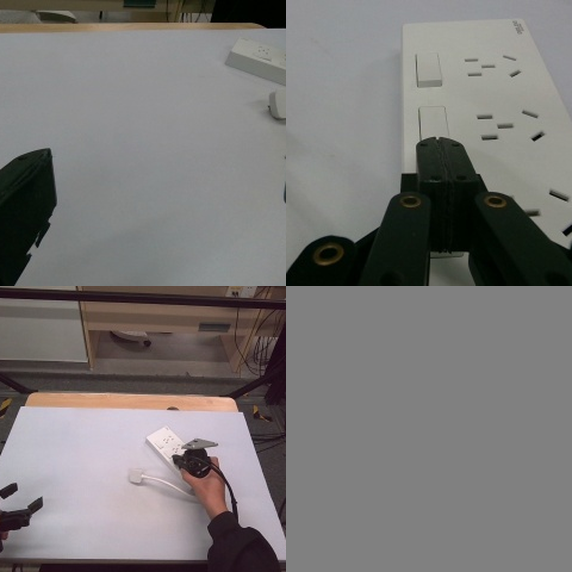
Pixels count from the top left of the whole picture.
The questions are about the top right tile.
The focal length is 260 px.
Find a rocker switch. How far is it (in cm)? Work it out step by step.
Location: (433, 124)
Opposite edges: (419, 123), (446, 120)
Size in pixels = √((446 − 419)² + (123 − 120)²) = 27 px
Real size ≈ 1.4 cm
Depth = focal length × real size / size in pixels = 260 × 1.4 / 27 = 13.5 cm
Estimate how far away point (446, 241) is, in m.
0.079
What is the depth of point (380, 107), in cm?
16.9
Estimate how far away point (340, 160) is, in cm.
14.8
